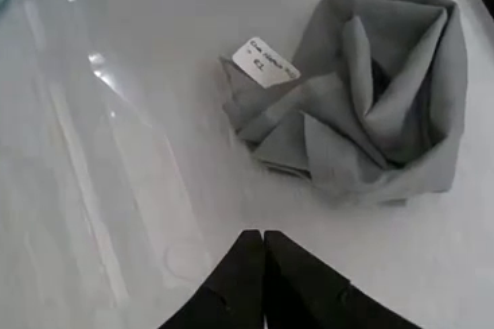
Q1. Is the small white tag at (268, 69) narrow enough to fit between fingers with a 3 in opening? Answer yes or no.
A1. yes

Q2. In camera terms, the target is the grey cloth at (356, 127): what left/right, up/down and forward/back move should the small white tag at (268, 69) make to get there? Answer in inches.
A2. 2.1 in right, 2.1 in down, 2.2 in back

